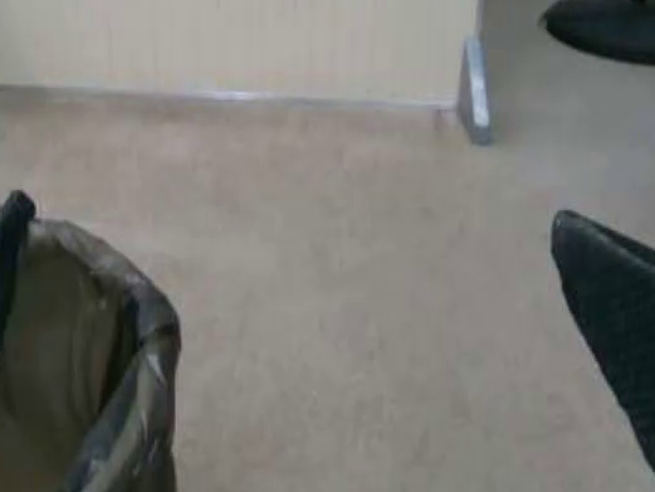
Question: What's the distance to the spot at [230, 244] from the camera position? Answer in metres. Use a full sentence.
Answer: The camera sees the spot at [230, 244] at a depth of 0.879 m.

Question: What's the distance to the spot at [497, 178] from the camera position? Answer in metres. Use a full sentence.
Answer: The camera sees the spot at [497, 178] at a depth of 1.064 m.

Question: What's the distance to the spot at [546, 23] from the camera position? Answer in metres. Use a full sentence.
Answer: The camera sees the spot at [546, 23] at a depth of 1.690 m.

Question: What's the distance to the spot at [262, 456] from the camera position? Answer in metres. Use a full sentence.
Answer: The camera sees the spot at [262, 456] at a depth of 0.606 m.

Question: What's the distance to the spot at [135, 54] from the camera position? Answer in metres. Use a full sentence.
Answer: The camera sees the spot at [135, 54] at a depth of 1.231 m.

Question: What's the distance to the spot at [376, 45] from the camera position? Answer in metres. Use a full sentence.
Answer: The camera sees the spot at [376, 45] at a depth of 1.220 m.

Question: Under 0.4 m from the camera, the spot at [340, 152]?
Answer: No

